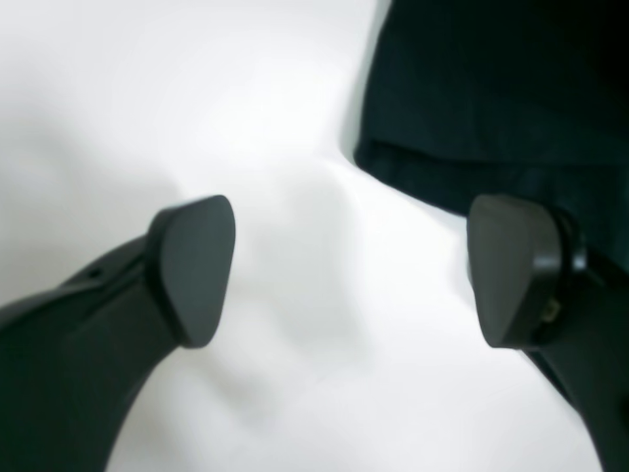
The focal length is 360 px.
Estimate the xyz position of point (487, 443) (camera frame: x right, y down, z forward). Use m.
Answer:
(0.080, 0.096, 0.153)

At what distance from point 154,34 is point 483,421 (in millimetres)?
262

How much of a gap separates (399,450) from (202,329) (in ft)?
0.373

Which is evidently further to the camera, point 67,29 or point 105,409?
point 67,29

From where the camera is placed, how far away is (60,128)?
18.8 centimetres

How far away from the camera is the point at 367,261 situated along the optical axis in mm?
174

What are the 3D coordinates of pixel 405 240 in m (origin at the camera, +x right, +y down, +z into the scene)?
(0.047, 0.003, 0.178)

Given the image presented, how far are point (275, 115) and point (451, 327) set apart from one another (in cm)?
14.4

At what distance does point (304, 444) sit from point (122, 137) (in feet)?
0.548

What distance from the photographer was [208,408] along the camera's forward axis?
0.498 ft

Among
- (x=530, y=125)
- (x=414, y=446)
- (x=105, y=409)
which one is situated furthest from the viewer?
(x=530, y=125)

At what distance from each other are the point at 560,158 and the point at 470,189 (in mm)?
70

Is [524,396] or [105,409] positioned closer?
[105,409]

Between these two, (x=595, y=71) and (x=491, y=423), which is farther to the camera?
(x=595, y=71)

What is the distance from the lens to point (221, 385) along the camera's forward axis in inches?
6.09

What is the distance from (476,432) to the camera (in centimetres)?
15.5

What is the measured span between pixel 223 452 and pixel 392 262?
0.109 meters

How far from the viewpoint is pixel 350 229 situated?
179mm

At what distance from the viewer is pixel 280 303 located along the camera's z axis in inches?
6.54

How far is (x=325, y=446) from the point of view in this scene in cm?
14.9

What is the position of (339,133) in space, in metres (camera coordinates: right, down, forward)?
(0.015, -0.056, 0.196)

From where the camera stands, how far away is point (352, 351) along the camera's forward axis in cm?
16.1

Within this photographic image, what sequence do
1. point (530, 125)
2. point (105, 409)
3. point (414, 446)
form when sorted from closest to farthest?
point (105, 409)
point (414, 446)
point (530, 125)
